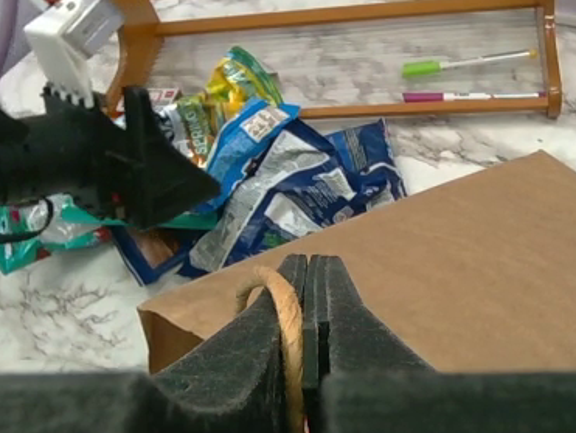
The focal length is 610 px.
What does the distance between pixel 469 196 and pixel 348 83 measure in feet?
1.17

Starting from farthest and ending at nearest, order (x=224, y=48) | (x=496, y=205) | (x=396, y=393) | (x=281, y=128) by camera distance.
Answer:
(x=224, y=48) → (x=281, y=128) → (x=496, y=205) → (x=396, y=393)

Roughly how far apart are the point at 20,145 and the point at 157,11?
0.53m

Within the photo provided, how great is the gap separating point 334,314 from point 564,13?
0.68 meters

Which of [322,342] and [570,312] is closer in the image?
[322,342]

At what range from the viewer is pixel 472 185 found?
0.36 metres

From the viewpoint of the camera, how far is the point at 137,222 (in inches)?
17.44

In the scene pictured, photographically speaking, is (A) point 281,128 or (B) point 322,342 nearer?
(B) point 322,342

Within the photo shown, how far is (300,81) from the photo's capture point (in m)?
0.69

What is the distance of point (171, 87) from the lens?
29.44 inches

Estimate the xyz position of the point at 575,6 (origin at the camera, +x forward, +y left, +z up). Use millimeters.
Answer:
(654, -324, 237)

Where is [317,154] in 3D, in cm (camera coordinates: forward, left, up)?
(54.0, -2.7, 5.5)

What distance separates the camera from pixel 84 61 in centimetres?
40.3

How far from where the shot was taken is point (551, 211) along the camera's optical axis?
341 millimetres

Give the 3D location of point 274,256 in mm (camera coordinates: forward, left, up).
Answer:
(297, 6, -19)

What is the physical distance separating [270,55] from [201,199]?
0.32m

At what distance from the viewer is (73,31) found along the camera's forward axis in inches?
15.39

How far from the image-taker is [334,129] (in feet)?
2.08

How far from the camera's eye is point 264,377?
76 mm

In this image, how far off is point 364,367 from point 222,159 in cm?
46.5

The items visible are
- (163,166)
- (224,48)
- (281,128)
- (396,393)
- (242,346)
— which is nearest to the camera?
(396,393)

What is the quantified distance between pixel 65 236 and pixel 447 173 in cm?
36.6
